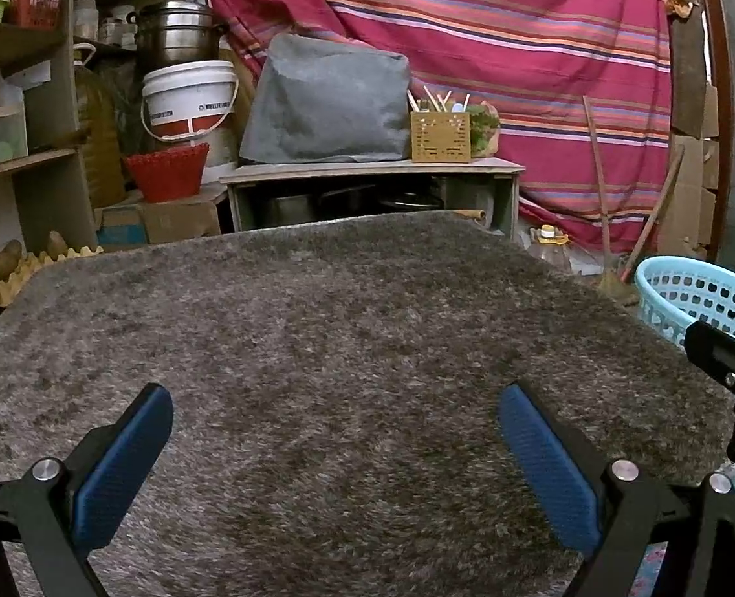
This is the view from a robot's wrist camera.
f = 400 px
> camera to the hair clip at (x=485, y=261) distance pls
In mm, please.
Not in frame.
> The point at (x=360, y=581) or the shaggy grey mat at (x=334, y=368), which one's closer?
The point at (x=360, y=581).
